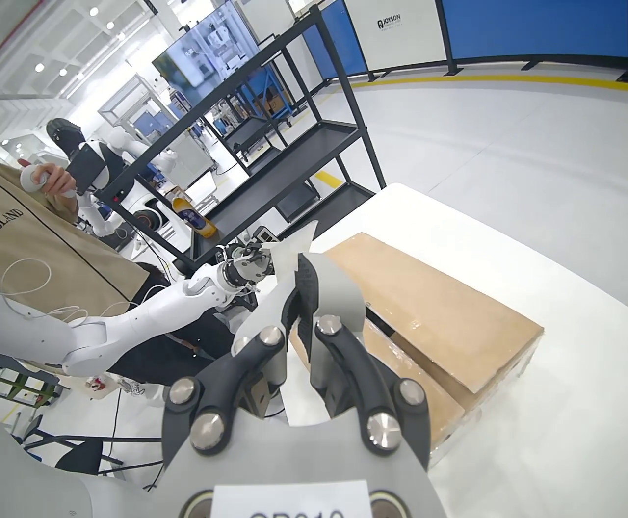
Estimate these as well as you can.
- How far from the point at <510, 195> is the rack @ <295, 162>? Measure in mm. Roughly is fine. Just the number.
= 1066
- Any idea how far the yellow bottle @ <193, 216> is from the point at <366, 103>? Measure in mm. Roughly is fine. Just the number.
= 2730
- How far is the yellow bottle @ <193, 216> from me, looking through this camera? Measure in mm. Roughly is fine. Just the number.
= 873
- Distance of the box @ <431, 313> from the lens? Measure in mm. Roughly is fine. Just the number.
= 290
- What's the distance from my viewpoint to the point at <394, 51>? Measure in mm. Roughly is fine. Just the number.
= 2508
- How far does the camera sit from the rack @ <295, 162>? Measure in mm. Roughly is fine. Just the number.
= 938
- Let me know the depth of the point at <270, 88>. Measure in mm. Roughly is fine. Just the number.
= 3706
